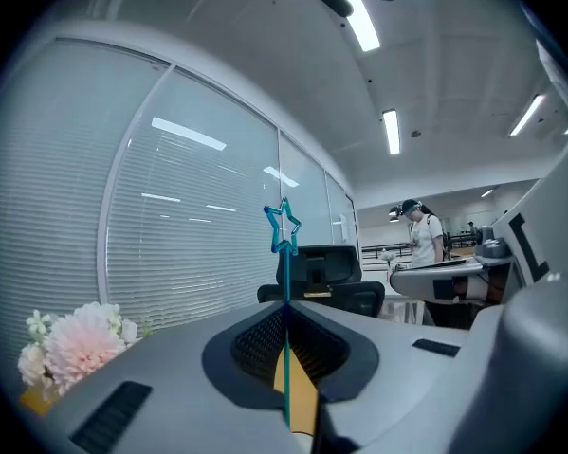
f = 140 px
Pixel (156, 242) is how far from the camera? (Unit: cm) 53 cm
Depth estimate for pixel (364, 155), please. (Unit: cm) 348 cm
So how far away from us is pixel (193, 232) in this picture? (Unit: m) 0.67 m
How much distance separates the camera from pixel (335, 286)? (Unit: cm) 47 cm
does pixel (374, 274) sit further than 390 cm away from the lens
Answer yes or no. no
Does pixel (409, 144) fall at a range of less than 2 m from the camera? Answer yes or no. no
